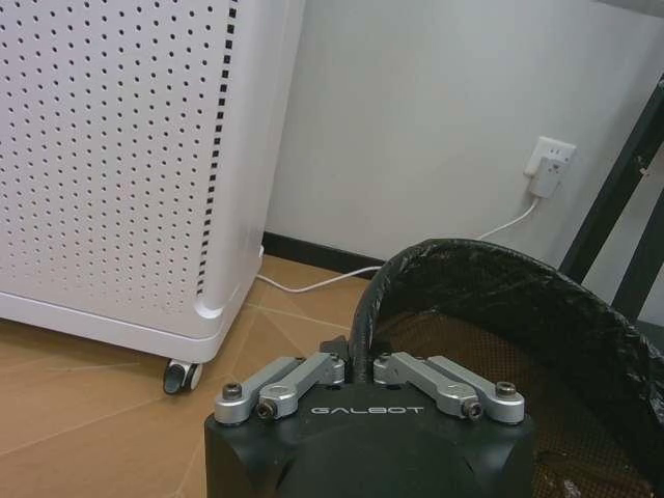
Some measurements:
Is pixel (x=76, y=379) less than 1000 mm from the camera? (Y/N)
Y
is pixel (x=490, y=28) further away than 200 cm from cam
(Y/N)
N
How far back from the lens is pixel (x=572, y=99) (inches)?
Roughly 33.0 in.
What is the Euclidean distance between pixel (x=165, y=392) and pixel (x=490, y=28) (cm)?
My estimate is 86.6 cm.
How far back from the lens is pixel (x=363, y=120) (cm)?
89.0 cm.
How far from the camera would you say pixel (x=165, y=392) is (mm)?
It's 549 mm away.
